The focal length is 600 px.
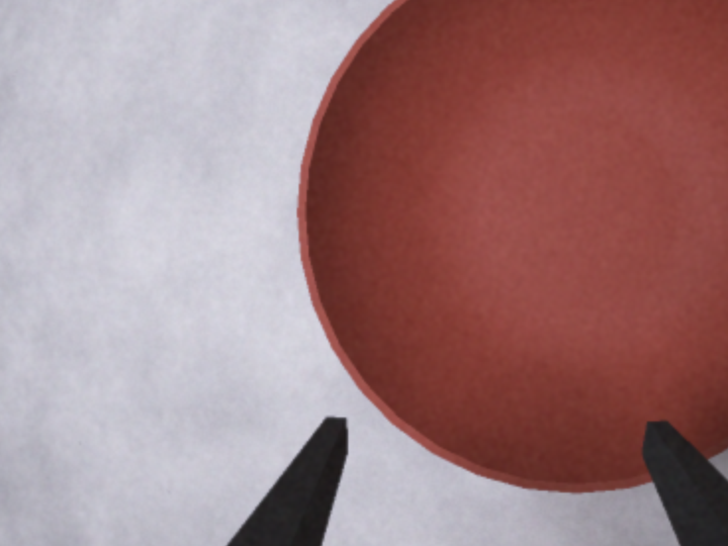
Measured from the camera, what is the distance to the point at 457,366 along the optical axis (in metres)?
0.19

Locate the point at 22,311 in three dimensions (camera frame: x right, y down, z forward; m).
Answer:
(-0.191, 0.025, 0.298)

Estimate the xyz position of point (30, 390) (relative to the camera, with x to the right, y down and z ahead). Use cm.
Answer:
(-18.7, 6.9, 29.7)

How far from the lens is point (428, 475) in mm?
213

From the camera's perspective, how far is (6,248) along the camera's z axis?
0.999ft

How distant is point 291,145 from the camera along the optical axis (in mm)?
233

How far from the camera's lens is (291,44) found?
0.23 metres

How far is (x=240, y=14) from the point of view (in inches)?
9.62

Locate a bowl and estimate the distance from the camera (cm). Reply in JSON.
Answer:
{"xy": [576, 210], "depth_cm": 18.9}

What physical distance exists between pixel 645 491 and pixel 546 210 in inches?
4.18

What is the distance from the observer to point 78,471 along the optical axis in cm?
28.3

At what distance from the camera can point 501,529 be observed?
0.666ft
